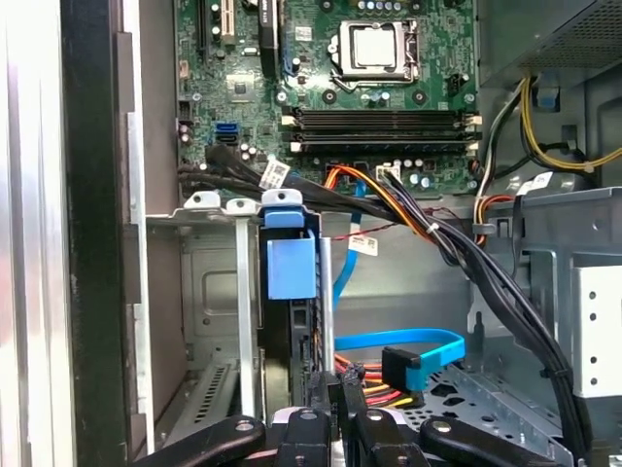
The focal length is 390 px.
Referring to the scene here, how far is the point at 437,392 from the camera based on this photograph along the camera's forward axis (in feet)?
0.94

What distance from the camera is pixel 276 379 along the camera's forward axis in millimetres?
174

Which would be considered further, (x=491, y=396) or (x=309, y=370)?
(x=491, y=396)

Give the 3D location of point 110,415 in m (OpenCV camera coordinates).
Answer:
(-0.077, 0.068, 0.147)

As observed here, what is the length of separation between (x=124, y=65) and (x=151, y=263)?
12.3 cm

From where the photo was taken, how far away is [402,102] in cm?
31.4

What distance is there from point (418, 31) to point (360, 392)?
0.976ft

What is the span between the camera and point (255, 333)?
17.6 centimetres

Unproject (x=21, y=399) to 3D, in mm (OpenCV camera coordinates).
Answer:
(-108, 60, 143)

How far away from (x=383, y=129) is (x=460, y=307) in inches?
6.65

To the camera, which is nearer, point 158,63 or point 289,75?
point 158,63

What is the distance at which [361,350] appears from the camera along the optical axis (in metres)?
0.33

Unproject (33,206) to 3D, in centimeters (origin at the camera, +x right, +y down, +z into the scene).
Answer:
(-10.3, -1.2, 14.3)

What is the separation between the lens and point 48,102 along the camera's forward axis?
0.14 m

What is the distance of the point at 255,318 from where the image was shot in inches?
6.93

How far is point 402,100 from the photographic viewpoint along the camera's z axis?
0.31m

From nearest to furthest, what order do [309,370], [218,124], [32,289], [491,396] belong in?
[32,289] → [309,370] → [491,396] → [218,124]

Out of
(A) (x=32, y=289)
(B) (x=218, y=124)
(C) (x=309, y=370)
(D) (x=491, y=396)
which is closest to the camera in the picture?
(A) (x=32, y=289)

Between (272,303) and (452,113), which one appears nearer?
(272,303)

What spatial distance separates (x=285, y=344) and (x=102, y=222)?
91 mm

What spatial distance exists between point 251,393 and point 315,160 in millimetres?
184

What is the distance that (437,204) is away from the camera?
32.7 cm

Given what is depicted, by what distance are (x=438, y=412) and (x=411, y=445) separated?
0.18 m
